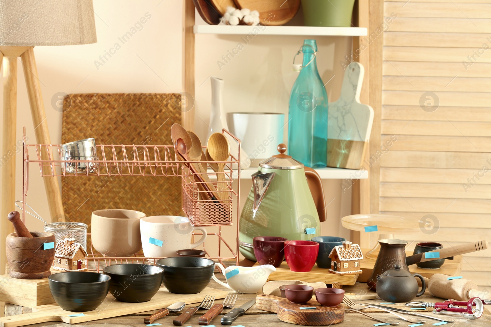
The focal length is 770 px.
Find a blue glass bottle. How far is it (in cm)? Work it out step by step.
Pixel: (308, 113)
Edge pixels: (308, 39), (308, 166)
Apparent size = 166 - 39 = 127 px
Real size ~ 30.6 cm
Distance = focal length * real size / apparent size = 770 * 30.6 / 127 = 185.5 cm
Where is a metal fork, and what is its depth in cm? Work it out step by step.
Pixel: (388, 311)
Edge pixels: (342, 301), (425, 321)
Apparent size = sqrt((425 - 342)**2 + (321 - 301)**2) = 85 px
Real size ~ 14.7 cm
Distance = focal length * real size / apparent size = 770 * 14.7 / 85 = 133.2 cm
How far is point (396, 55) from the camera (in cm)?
188.8
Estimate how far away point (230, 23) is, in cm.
177.7
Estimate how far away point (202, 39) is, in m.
1.908
